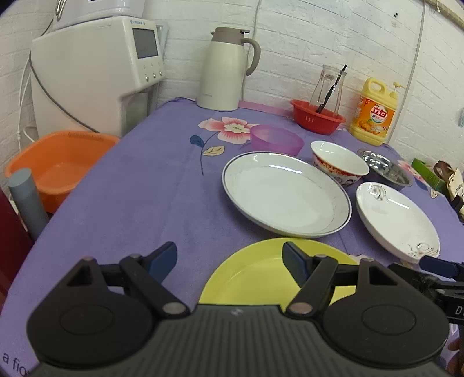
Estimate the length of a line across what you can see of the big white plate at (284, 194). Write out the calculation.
Real span ~ 16.8 cm
Opposite edges: (223, 168), (347, 222)
Apparent span = sqrt((347 - 223)**2 + (222 - 168)**2) = 135 px
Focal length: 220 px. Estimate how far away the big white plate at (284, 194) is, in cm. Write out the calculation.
Depth = focal length * real span / apparent span = 220 * 16.8 / 135 = 27.4 cm
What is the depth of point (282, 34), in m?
0.561
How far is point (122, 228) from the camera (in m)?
0.201
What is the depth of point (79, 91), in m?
0.434
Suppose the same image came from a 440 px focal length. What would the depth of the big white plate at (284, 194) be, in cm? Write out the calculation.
Depth = focal length * real span / apparent span = 440 * 16.8 / 135 = 54.8 cm
